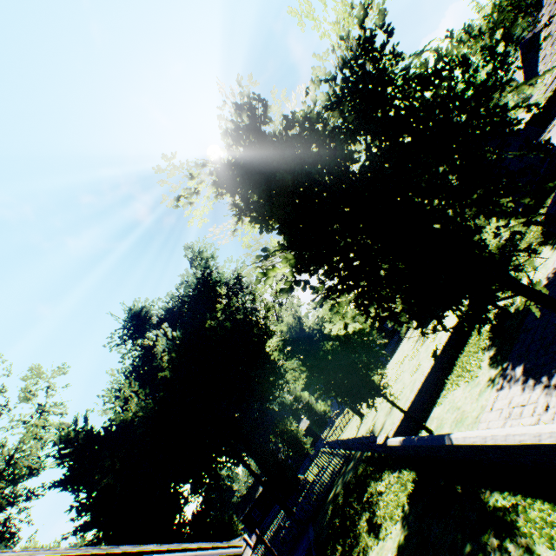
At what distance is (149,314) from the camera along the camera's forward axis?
40.5m

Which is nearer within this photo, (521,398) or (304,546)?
(521,398)

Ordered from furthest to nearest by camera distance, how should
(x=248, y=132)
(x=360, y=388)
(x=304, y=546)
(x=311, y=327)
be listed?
(x=304, y=546) > (x=311, y=327) > (x=360, y=388) > (x=248, y=132)

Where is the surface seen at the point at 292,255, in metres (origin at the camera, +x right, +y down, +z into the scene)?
(0.23, -0.36, 4.53)

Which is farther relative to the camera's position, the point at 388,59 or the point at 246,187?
the point at 246,187

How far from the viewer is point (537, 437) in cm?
457

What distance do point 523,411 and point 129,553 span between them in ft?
28.2

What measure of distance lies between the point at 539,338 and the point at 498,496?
4.80 meters

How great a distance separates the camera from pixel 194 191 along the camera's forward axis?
5.55 metres

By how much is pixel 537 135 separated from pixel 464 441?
2799 inches

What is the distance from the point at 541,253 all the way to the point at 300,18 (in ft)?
48.9

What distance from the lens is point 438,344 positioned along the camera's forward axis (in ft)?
64.4

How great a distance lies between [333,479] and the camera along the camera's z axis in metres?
21.6

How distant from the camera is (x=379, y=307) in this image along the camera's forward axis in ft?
15.9

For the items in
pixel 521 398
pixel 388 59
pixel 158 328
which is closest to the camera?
pixel 388 59

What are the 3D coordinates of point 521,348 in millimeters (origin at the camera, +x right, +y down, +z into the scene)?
(7663, 2227, 8742)

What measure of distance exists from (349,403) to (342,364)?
7.15 ft

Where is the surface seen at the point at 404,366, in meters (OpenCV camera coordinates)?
(12.19, 8.50, 26.81)

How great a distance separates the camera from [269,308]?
30141 mm

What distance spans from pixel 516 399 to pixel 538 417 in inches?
49.3

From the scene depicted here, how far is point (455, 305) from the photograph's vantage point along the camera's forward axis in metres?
3.50

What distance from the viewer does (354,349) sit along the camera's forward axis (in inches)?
464

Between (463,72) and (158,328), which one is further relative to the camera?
(158,328)
